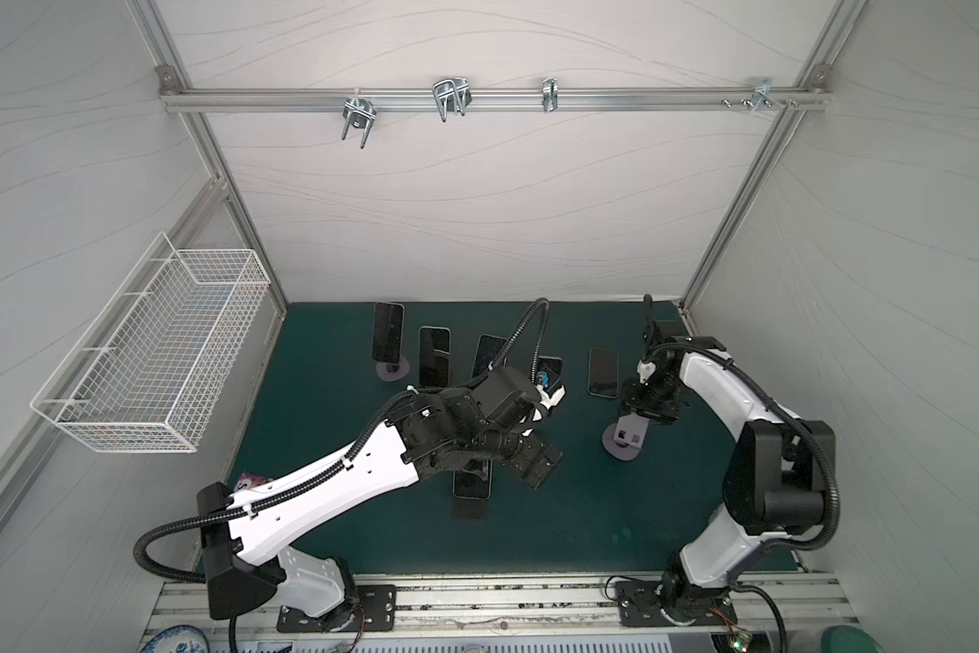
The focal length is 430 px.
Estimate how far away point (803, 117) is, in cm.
85.3
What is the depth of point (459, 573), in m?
0.792
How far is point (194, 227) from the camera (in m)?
0.825
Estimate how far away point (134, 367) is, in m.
0.678
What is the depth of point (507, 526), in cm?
84.9
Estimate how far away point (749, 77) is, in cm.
83.3
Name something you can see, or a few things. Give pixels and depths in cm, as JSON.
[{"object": "black phone", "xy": [604, 364], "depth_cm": 110.3}, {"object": "metal bracket", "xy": [764, 94], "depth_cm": 78.4}, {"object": "aluminium top crossbar", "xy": [178, 97], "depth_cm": 77.9}, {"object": "white wire basket", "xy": [146, 380], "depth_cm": 68.7}, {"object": "black phone", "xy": [389, 348], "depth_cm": 102.8}, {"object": "metal clamp small", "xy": [550, 96], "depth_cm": 80.7}]
